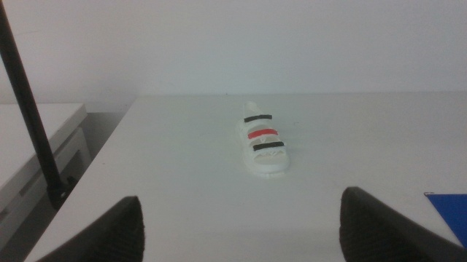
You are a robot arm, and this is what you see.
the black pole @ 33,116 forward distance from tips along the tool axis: 32cm
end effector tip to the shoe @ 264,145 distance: 31cm
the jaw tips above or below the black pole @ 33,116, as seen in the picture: below
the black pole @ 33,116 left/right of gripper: left
